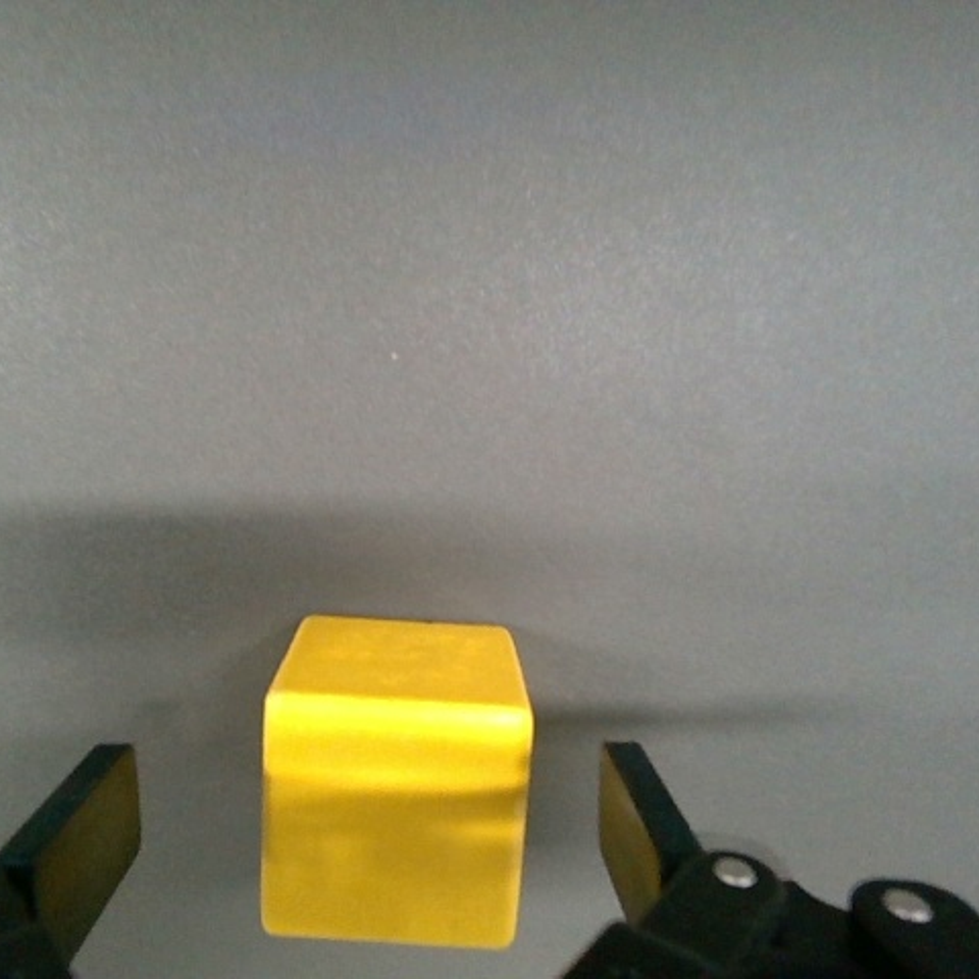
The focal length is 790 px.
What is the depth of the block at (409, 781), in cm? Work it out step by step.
Actual size ~ 4.8 cm
Edge pixels: (261, 773), (528, 789)
Apparent size = sqrt((528 - 261)**2 + (789 - 773)**2) = 267 px
Depth = focal length * actual size / apparent size = 790 * 4.8 / 267 = 14.2 cm
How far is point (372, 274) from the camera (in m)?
0.179
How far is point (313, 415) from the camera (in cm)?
18.3
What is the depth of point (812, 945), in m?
0.097
